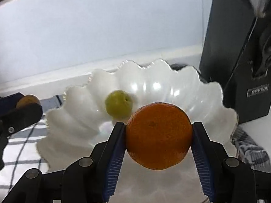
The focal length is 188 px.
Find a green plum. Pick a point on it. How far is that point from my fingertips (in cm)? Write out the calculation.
Where the fingertips would meet: at (160, 127), depth ≈ 12.9 cm
Green plum: at (118, 104), depth ≈ 30.7 cm
Ahead = object depth - fingertip depth = 30.7 - 12.9 = 17.8 cm
Right of the fingertips ≈ -6.8 cm
Down from the fingertips ≈ 1.1 cm
Total distance = √(ahead² + right² + down²) = √(17.8² + (-6.8)² + 1.1²) = 19.1 cm
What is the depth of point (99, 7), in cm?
33.0
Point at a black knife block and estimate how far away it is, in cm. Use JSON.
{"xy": [247, 49], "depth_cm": 21.1}
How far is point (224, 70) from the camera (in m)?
0.272
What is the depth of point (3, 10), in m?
0.277
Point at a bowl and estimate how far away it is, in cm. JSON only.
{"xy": [203, 97], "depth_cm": 29.3}
